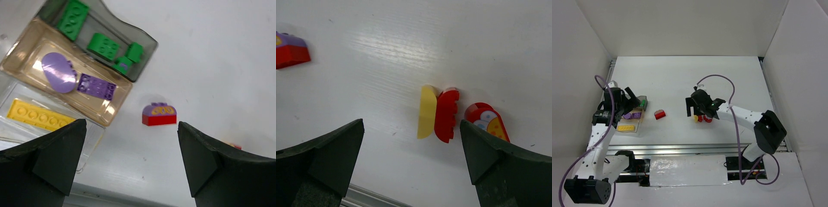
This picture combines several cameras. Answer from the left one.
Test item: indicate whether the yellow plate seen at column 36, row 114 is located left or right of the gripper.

left

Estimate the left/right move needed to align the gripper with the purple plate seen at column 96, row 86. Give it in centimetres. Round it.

left by 7 centimetres

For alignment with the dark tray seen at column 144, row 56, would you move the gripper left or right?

right

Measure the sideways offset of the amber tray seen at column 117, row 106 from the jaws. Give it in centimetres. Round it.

left by 3 centimetres

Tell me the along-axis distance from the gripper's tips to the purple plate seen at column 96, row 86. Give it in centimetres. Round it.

approximately 13 centimetres

